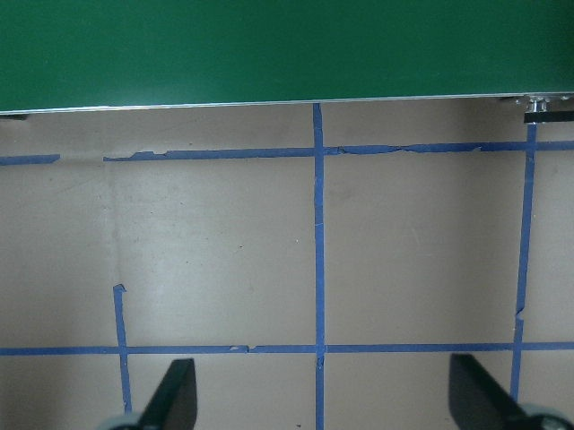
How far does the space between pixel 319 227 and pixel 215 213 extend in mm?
124

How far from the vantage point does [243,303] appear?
50.7 centimetres

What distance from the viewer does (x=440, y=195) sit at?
1.577ft

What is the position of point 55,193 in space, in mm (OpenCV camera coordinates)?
(-280, -25, 493)

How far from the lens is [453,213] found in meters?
0.483

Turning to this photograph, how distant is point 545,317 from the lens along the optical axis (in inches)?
19.65

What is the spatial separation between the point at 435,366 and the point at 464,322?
2.62 inches

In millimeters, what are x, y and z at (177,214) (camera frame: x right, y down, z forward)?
(-135, 0, 493)

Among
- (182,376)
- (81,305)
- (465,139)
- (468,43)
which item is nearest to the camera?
(182,376)

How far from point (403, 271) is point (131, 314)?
1.105 feet

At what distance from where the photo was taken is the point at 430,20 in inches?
15.08

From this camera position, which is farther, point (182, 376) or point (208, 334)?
point (208, 334)

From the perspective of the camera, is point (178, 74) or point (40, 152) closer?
point (178, 74)

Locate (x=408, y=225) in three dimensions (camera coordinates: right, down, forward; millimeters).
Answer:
(138, 13, 487)

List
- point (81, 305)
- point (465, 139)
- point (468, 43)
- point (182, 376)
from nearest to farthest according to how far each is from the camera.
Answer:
point (182, 376), point (468, 43), point (465, 139), point (81, 305)

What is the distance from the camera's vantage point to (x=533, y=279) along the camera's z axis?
0.493m

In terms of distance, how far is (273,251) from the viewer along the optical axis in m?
0.496

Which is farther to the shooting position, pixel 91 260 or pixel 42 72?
pixel 91 260

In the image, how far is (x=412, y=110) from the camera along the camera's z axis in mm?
467

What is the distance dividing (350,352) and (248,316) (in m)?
0.133

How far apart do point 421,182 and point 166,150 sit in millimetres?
297

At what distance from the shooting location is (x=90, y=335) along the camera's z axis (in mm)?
520

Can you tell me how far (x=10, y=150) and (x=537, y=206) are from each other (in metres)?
0.620
